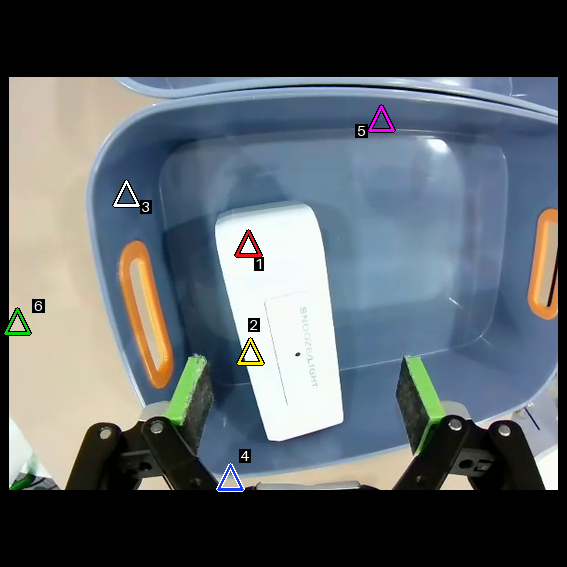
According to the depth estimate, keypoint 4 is 7.0 inches from the camera.
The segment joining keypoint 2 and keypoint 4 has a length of 3.4 inches.
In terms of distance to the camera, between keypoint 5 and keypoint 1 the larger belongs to keypoint 5.
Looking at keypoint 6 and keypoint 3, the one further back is keypoint 6.
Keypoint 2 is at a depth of 6.3 inches.
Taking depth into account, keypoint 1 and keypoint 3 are 2.7 inches apart.
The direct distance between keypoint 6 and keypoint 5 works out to 12.7 inches.
